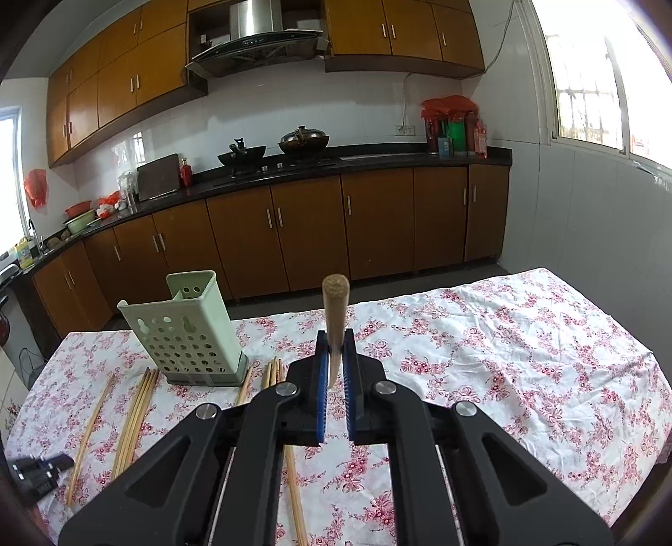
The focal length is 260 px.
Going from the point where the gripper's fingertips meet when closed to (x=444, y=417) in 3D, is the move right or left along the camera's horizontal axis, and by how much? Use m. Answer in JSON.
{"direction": "right", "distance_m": 0.030}

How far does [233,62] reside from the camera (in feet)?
3.737

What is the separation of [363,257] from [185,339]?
4.278 feet

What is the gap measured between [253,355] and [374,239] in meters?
1.204

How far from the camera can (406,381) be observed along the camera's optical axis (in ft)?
0.912

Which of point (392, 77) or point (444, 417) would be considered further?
point (392, 77)

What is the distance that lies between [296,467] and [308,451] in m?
0.022

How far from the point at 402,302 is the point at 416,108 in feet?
5.931

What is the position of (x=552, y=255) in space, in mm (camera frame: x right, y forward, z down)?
(1248, 1099, -101)

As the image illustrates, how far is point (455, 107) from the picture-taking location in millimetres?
1409

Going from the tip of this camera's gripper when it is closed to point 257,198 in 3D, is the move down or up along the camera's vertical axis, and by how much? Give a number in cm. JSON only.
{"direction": "up", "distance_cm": 42.1}

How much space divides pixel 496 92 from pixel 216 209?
1951mm

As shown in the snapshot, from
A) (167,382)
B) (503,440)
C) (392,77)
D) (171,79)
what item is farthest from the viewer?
(392,77)

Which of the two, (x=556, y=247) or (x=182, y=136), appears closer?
(x=556, y=247)

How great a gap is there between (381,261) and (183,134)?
1.699m

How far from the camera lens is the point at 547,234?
112.4 centimetres

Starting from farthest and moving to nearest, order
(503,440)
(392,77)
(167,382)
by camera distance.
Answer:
(392,77) → (167,382) → (503,440)

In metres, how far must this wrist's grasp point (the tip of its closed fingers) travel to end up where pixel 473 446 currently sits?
0.091

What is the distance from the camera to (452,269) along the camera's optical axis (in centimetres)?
166.3

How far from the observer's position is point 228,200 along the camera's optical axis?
125.0 centimetres

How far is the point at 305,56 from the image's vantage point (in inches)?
51.49

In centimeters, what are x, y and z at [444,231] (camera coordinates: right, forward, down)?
(66.6, 147.9, -25.1)

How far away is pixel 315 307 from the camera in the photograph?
1.470m

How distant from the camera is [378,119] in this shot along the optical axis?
1.621m

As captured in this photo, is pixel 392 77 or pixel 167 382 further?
pixel 392 77

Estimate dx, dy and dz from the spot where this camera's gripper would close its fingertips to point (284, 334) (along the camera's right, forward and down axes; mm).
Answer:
(-78, 248, 56)

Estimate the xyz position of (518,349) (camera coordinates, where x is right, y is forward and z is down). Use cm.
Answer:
(25.5, 28.4, 10.7)
